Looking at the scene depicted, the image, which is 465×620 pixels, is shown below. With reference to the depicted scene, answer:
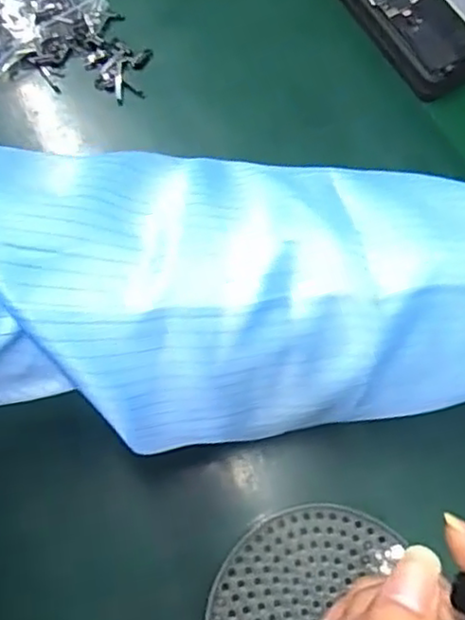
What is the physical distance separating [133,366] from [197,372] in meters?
0.022

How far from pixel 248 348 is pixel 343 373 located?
0.131ft

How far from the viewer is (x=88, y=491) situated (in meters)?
0.373

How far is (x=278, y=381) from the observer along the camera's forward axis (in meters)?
0.236

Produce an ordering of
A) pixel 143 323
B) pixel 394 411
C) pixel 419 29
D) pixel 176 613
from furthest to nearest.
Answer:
pixel 419 29
pixel 176 613
pixel 394 411
pixel 143 323

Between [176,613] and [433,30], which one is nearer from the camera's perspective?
[176,613]

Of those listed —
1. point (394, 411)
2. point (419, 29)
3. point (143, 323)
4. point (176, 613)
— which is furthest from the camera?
point (419, 29)

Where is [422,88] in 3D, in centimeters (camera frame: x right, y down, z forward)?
(13.2, -15.3, 43.5)

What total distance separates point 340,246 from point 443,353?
5.7 centimetres

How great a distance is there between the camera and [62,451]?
376mm

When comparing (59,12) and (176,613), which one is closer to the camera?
(176,613)

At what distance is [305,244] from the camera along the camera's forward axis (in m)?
0.229

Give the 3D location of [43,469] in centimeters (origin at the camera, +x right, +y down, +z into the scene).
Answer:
(-10.3, 8.5, 37.4)

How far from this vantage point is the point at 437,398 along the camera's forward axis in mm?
272

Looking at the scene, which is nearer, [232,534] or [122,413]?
[122,413]

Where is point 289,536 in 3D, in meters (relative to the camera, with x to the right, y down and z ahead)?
(0.028, 0.112, 0.352)

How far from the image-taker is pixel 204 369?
221mm

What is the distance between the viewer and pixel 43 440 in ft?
1.233

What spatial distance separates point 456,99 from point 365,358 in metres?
0.283

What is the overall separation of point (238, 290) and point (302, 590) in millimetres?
195

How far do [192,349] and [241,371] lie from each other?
0.067ft

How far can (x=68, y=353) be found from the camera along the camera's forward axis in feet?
0.665

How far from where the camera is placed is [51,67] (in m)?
0.427
